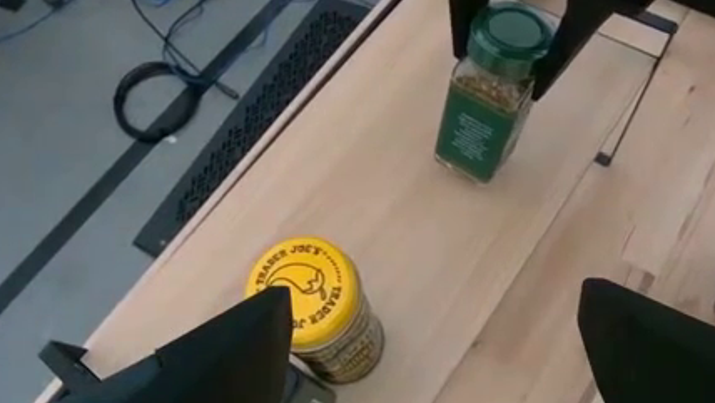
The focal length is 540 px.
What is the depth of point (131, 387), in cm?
6.6
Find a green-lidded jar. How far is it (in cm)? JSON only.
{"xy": [488, 102], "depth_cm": 29.1}
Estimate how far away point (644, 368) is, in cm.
8.2
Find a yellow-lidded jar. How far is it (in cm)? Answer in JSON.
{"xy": [339, 338], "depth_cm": 23.5}
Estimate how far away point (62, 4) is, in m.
1.944
